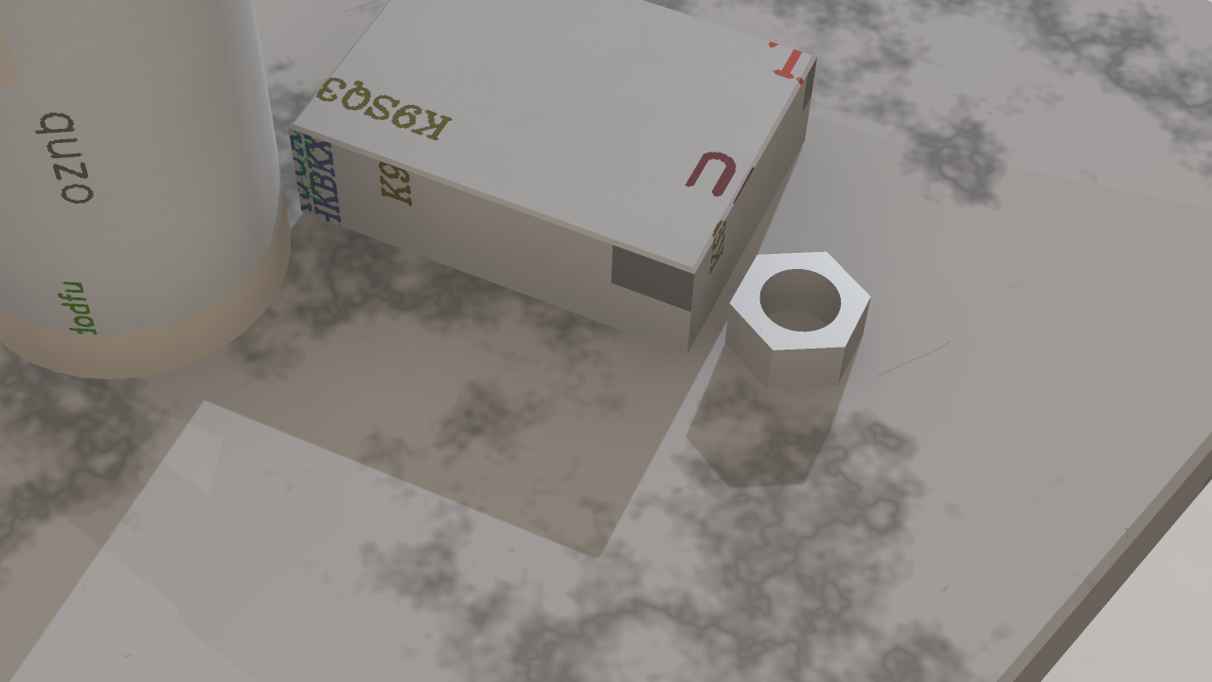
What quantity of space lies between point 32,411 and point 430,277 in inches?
3.45

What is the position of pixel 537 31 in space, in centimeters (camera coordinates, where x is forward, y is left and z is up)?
(42.2, 1.5, 6.9)

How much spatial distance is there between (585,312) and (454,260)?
32mm

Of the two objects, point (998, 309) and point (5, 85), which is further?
point (998, 309)

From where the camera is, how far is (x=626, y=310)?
1.308 feet

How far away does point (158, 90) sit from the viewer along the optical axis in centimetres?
34.0

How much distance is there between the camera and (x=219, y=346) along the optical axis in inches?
15.73

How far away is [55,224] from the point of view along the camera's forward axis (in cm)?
35.7

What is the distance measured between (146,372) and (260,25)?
0.353 feet

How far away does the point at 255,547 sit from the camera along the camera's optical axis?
0.371 m

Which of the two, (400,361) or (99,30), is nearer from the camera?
(99,30)

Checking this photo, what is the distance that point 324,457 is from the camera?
384mm

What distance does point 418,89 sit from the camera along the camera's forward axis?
410 mm

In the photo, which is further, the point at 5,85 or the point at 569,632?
the point at 569,632

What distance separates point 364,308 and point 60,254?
0.069 metres

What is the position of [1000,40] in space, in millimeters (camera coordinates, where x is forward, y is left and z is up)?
(464, -96, 73)

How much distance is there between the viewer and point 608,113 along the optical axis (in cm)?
40.7

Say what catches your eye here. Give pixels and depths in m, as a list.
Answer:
- nut (803,292): 0.405 m
